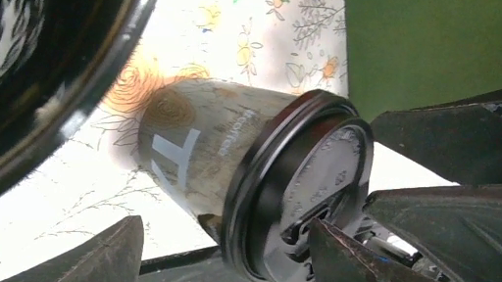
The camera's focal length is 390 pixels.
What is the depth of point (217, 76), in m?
0.231
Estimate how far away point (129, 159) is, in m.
0.211
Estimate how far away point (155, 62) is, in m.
0.197
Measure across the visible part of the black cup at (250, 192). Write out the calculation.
Actual span ~ 7.8 cm
Endpoints: (243, 274), (261, 89)
Span in the image = sqrt((261 - 243)**2 + (274 - 89)**2) = 186 px
